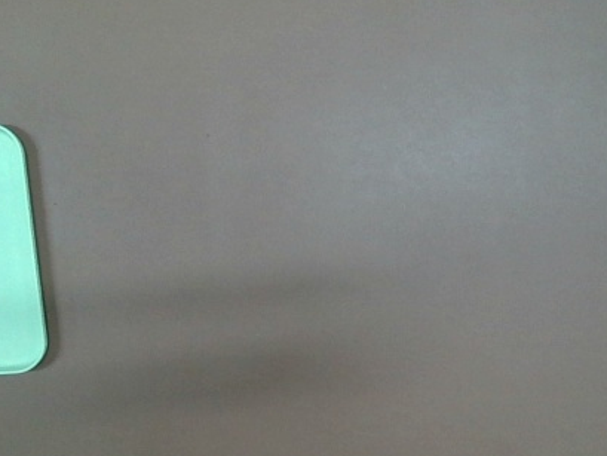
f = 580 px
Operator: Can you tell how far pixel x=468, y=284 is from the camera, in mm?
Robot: 590 mm.
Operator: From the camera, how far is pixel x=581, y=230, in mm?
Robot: 578 mm.
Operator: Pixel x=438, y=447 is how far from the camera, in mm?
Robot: 597 mm.
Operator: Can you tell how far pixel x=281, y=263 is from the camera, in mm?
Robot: 606 mm.
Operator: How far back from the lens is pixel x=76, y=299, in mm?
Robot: 626 mm.
